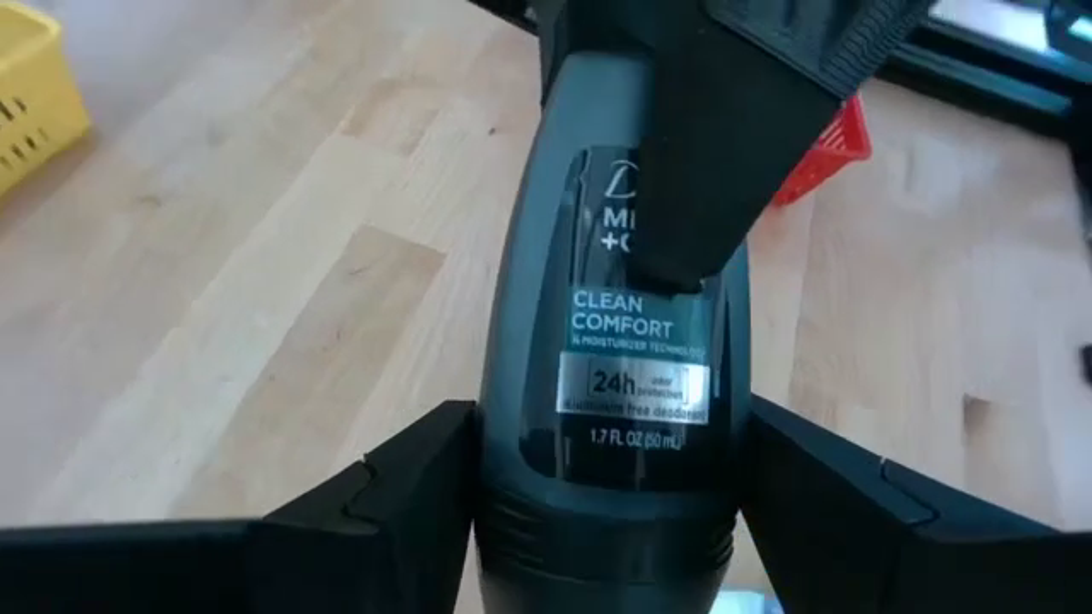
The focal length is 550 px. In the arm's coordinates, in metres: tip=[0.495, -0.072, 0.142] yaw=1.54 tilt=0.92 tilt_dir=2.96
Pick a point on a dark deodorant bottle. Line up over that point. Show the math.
Dark deodorant bottle: pixel (635, 367)
Spot straight below the gripper: (601, 409)
Offset right in the image ~ -0.003 m
Offset up in the image ~ -0.005 m, after correcting for the viewing angle (in raw pixels, the point is above the landing spot)
Image right, in the arm's axes = (cos(yaw), sin(yaw)) = (cos(1.54), sin(1.54)) = (0.031, 1.000)
Image up, in the arm's axes = (-sin(yaw), cos(yaw)) = (-1.000, 0.031)
Move = offset right * image right + offset up * image up = -0.003 * (0.031, 1.000) + (-0.005) * (-1.000, 0.031) = (0.005, -0.003) m
Goal = tip + move = (0.495, -0.072) + (0.005, -0.003) = (0.500, -0.075) m
Length of the move = sqrt(0.005**2 + (-0.003)**2) = 0.006 m
Lined up to begin with (within 0.02 m)? 0.006 < 0.02, so yes
